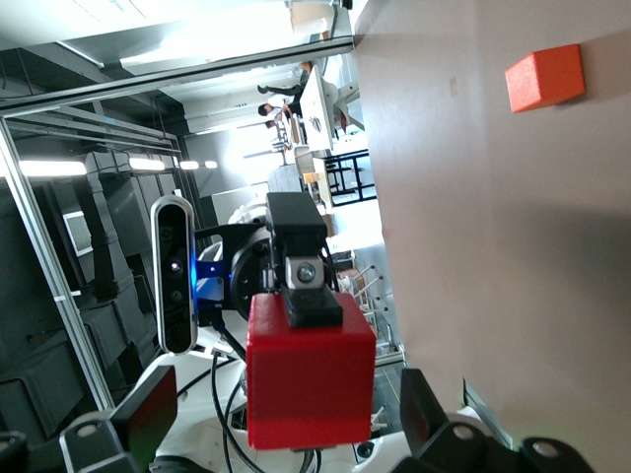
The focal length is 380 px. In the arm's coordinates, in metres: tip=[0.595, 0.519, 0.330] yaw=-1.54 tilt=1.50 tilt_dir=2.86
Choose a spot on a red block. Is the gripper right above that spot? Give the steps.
Red block: at (307, 379)
Where the gripper would land: right of the image
Gap right in the image ≈ -0.001 m
Gap up in the image ≈ 0.025 m
Image right, in the arm's axes = (cos(yaw), sin(yaw)) = (cos(-1.54), sin(-1.54)) = (0.031, -1.000)
Image up, in the arm's axes = (-sin(yaw), cos(yaw)) = (1.000, 0.031)
Move = gap right × image right + gap up × image up = -0.001 × (0.031, -1.000) + 0.025 × (1.000, 0.031) = (0.025, 0.002) m
Goal = tip + move = (0.595, 0.519) + (0.025, 0.002) = (0.620, 0.521) m
Distance to move = √(0.025² + 0.002²) = 0.025 m
Lined up (within 0.02 m)? 0.025 ≥ 0.02, so no
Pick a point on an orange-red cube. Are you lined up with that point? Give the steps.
Orange-red cube: at (544, 79)
Where the gripper would land: right of the image
Gap right in the image ≈ -0.197 m
Gap up in the image ≈ -0.162 m
Image right, in the arm's axes = (cos(yaw), sin(yaw)) = (cos(-1.54), sin(-1.54)) = (0.031, -1.000)
Image up, in the arm's axes = (-sin(yaw), cos(yaw)) = (1.000, 0.031)
Move = gap right × image right + gap up × image up = -0.197 × (0.031, -1.000) + (-0.162) × (1.000, 0.031) = (-0.168, 0.192) m
Goal = tip + move = (0.595, 0.519) + (-0.168, 0.192) = (0.427, 0.711) m
Distance to move = √((-0.168)² + 0.192²) = 0.255 m
Lined up (within 0.02 m)? 0.255 ≥ 0.02, so no
